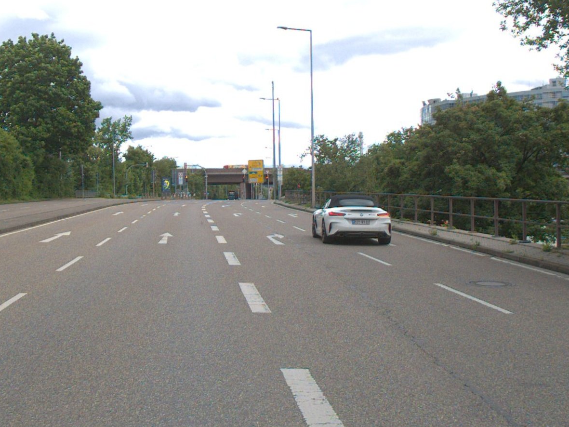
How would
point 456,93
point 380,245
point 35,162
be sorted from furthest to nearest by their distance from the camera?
point 35,162 > point 456,93 > point 380,245

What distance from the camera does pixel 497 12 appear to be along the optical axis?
17.5 meters

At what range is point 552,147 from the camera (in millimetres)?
33198

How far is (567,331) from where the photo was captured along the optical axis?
8798mm

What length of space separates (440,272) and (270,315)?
6.10 meters

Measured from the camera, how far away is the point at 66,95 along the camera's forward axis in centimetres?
7516

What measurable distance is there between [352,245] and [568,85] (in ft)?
22.0

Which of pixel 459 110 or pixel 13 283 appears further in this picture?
pixel 459 110

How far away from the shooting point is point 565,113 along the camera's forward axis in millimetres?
31636

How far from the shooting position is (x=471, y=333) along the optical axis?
8627 mm

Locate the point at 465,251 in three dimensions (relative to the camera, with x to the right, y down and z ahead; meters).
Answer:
(4.43, 0.89, 19.58)

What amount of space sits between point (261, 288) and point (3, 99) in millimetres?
72172

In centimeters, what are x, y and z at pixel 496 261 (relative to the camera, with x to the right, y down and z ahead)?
(455, 99, 1722)

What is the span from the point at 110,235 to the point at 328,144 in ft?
147

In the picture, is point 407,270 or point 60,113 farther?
point 60,113

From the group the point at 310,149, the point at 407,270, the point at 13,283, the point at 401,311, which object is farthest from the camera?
the point at 310,149

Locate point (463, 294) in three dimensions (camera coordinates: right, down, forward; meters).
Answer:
(2.63, 1.13, 11.81)

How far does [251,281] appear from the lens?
1298 centimetres

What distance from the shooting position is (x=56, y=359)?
6.87 meters

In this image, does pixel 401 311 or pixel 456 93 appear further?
pixel 456 93

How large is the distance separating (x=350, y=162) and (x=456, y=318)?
49.2m

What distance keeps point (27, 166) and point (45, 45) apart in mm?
13725

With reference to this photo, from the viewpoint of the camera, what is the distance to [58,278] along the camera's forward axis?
12958 mm
